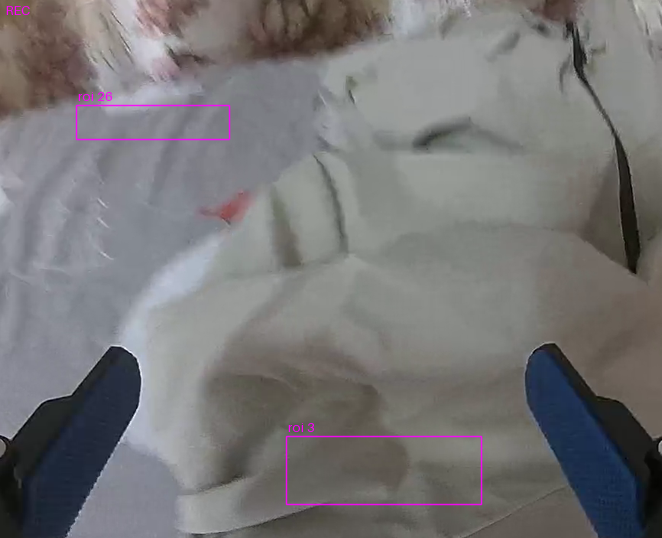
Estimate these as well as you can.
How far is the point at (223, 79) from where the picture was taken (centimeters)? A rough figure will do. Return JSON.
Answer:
{"answer_cm": 31}
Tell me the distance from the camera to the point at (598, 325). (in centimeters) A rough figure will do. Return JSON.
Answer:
{"answer_cm": 14}
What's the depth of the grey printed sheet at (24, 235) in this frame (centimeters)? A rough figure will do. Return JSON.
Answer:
{"answer_cm": 25}
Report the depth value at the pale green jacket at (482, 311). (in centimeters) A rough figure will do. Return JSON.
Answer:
{"answer_cm": 13}
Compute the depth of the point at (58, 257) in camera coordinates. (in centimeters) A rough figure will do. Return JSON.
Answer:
{"answer_cm": 24}
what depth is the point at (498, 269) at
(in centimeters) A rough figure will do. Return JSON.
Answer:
{"answer_cm": 14}
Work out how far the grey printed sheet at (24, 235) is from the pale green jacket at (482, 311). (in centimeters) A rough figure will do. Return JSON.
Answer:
{"answer_cm": 26}
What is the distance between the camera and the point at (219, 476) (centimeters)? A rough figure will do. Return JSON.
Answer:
{"answer_cm": 14}
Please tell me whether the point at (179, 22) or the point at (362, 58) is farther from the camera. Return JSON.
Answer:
{"answer": "point at (179, 22)"}
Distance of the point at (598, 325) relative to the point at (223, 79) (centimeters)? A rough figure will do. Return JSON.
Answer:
{"answer_cm": 29}
